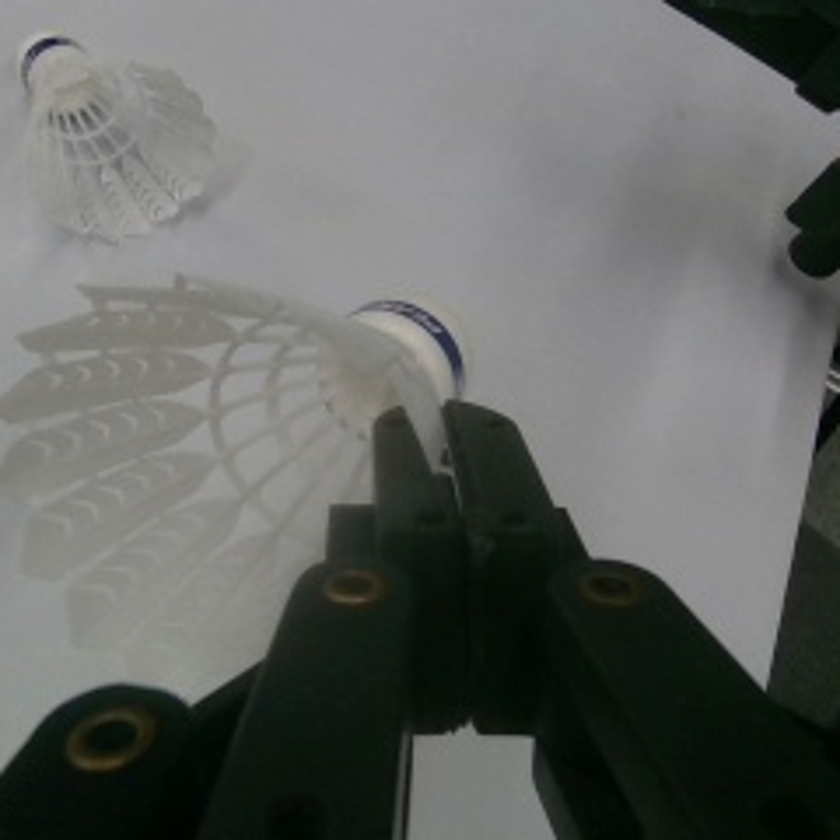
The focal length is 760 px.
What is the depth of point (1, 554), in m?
0.216
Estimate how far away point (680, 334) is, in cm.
32.4
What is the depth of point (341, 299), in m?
0.285
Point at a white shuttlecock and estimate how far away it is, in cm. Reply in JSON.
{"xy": [120, 145], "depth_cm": 27.9}
